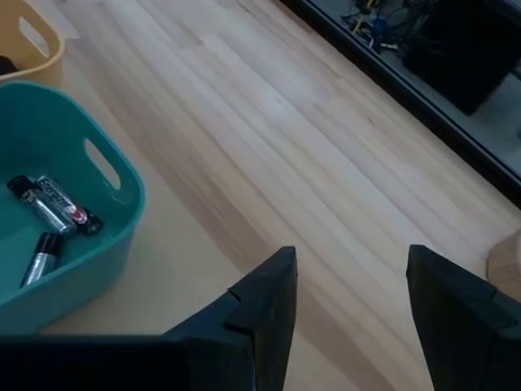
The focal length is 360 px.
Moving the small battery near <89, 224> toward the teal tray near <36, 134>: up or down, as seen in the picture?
up
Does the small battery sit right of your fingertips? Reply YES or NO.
NO
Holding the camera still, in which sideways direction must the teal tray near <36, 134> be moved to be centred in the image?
right
